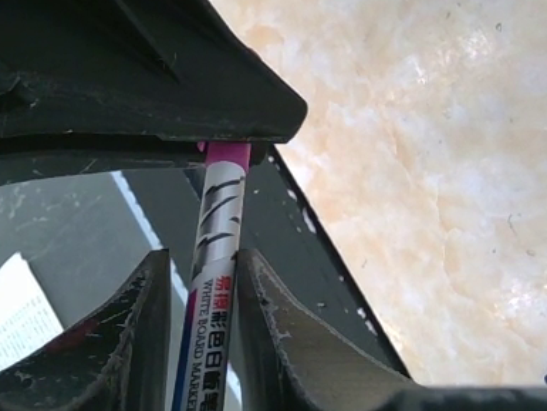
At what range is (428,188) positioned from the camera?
31.1cm

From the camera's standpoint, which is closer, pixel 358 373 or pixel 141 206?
pixel 358 373

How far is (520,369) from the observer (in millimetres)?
314

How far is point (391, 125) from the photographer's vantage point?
31.1cm

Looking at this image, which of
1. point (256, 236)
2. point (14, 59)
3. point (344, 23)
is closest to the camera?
point (14, 59)

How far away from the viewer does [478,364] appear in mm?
326

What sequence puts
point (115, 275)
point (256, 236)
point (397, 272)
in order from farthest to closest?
point (115, 275)
point (256, 236)
point (397, 272)

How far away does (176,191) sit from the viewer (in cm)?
40.0

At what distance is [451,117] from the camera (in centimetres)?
29.3

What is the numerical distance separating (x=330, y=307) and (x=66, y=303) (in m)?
0.26

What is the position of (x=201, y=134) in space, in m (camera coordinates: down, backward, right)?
(-0.017, -0.146, -0.018)

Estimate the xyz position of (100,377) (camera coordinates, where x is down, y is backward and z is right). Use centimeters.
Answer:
(2.0, -7.1, -2.0)

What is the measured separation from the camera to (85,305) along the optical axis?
49.6 cm

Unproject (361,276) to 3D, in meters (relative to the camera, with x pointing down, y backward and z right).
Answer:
(0.039, -0.349, 0.048)

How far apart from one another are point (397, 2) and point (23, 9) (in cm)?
20.4

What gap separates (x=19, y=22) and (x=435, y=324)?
27.0 centimetres

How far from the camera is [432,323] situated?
333 mm

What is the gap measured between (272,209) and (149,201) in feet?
0.32

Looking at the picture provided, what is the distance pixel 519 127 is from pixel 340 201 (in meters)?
0.10

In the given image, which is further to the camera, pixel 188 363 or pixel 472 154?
pixel 472 154

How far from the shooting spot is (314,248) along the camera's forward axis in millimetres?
358

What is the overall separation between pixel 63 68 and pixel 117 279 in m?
0.36

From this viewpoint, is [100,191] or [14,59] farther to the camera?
[100,191]
